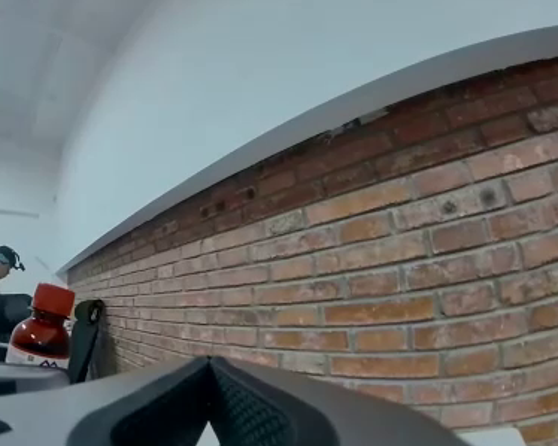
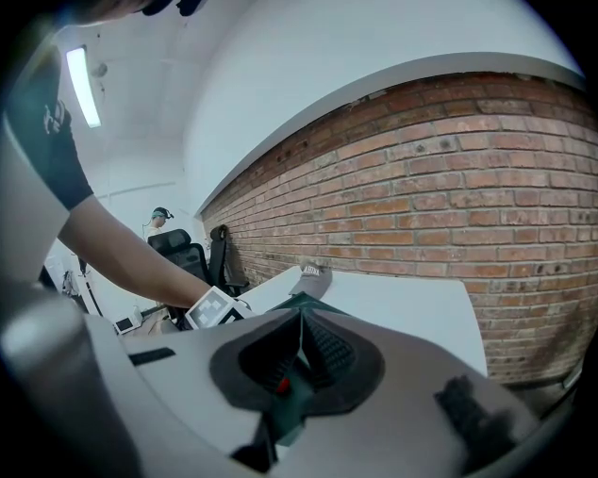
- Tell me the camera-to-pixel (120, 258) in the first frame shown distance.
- 104.5 centimeters
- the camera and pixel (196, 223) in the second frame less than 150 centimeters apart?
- no
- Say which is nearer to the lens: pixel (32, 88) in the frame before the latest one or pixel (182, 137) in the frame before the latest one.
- pixel (182, 137) in the frame before the latest one
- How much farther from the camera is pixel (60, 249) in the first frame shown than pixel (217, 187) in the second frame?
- 34.6 centimeters
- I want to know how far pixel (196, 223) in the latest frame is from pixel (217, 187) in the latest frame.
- 175.7 centimeters
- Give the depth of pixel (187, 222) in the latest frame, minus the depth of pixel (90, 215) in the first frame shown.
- 123.0 centimeters
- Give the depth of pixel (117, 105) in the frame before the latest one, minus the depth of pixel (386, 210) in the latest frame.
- 58.0 centimeters
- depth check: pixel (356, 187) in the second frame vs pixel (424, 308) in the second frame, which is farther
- pixel (356, 187) in the second frame
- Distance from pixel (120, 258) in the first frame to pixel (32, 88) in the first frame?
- 220.8 centimeters
